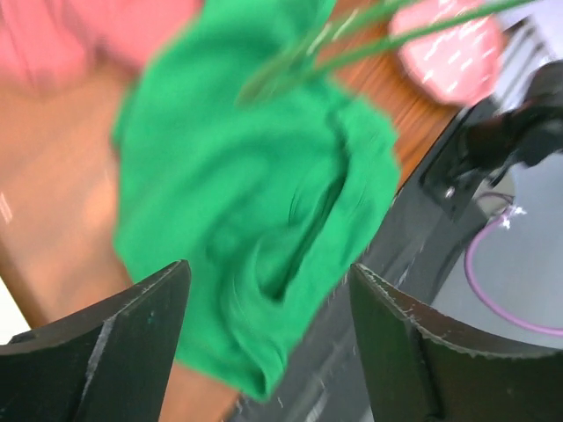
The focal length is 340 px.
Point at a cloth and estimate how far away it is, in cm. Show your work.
Pixel: (246, 185)
Edges: (128, 96), (363, 250)
Size in pixels = sqrt((363 - 128)^2 + (250 - 96)^2) = 281 px
Physical size: about 24.0 cm
Distance = focal length * physical size / size in pixels = 340 * 24.0 / 281 = 29.0 cm
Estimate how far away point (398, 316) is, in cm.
8.8
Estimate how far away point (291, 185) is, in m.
0.324
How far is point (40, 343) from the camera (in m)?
0.065
